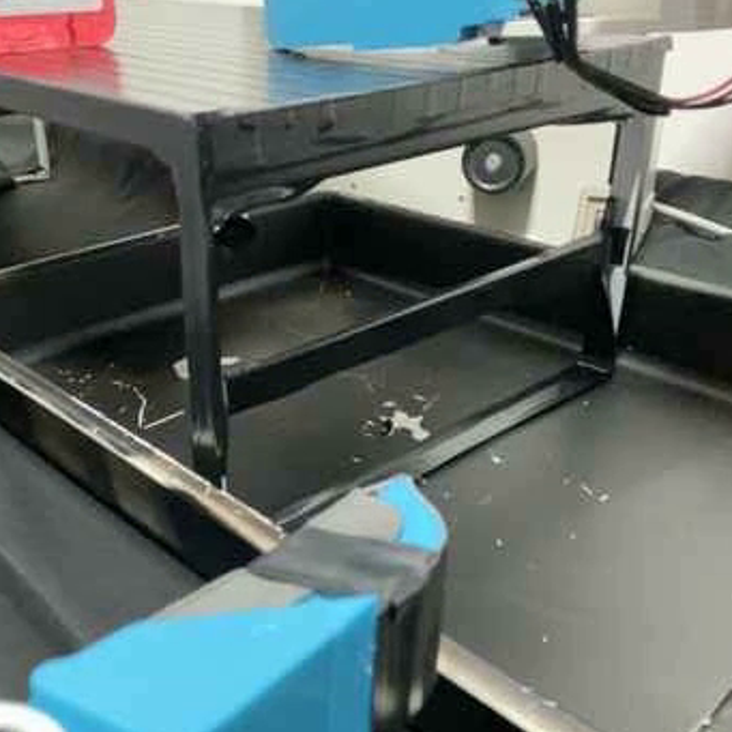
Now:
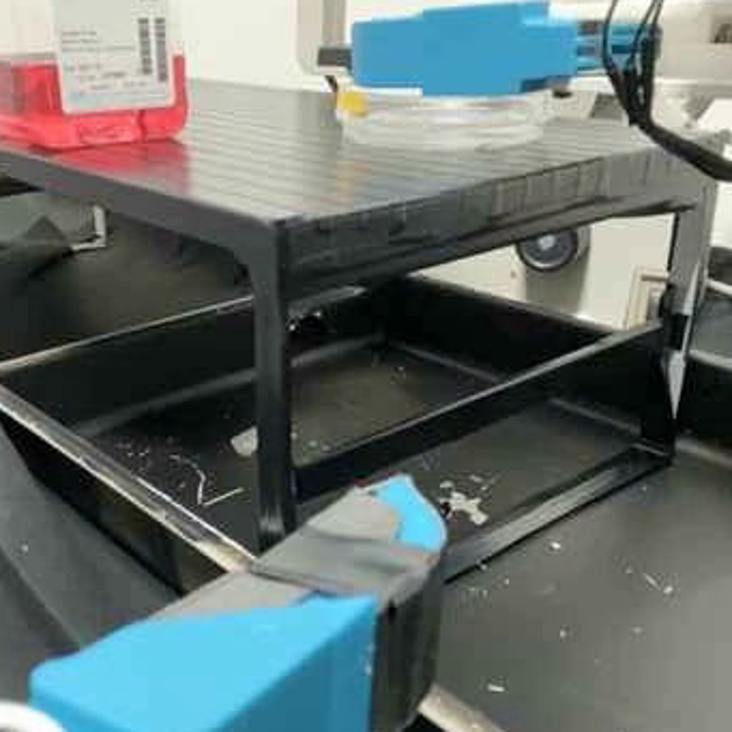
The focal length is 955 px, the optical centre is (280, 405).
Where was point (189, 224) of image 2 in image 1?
[113, 126]
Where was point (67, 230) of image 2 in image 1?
[10, 162]
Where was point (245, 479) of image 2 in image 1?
[182, 397]
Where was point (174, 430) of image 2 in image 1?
[118, 358]
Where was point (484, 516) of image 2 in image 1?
[425, 433]
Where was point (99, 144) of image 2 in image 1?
[24, 51]
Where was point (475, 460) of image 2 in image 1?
[415, 378]
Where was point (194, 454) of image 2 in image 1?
[136, 379]
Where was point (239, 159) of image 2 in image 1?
[168, 64]
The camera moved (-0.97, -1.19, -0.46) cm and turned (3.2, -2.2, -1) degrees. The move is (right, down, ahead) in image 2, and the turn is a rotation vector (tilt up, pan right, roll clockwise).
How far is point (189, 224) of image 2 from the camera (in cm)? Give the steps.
Same point in image 1: (113, 126)
Lens distortion: small
Without the rotation = (113, 126) rotated by (-3.2, 2.2, 1) degrees = (157, 182)
Parallax in y = 182 - 224 = -42 px
Pixels from centre = 182 - 405 = -223 px
Depth = (focal length * move down - pixels from centre * move ahead) / parallax = (955 * (-1.19) - (-223) * (-0.46)) / (-42) = (-1136.45 - 102.58) / (-42) = -1239.03 / (-42) = 29.5 cm
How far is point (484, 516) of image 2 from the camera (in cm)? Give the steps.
Same point in image 1: (425, 433)
Lens distortion: small
Without the rotation = (425, 433) rotated by (-3.2, 2.2, 1) degrees = (462, 490)
Parallax in y = 490 - 516 = -26 px
Pixels from centre = 490 - 405 = 85 px
Depth = (focal length * move down - pixels from centre * move ahead) / parallax = (955 * (-1.19) - 85 * (-0.46)) / (-26) = (-1136.45 - (-39.1)) / (-26) = -1097.35 / (-26) = 42.2 cm
